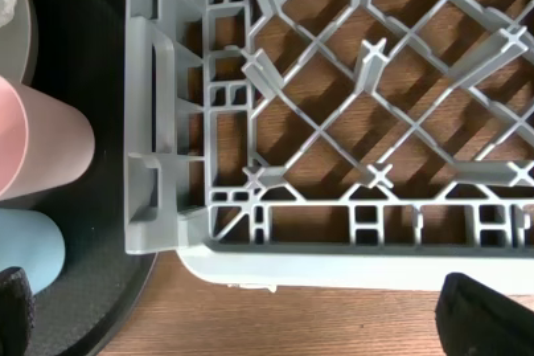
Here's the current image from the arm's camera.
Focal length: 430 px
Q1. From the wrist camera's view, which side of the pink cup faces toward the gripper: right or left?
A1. right

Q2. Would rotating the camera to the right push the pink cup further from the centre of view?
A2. yes

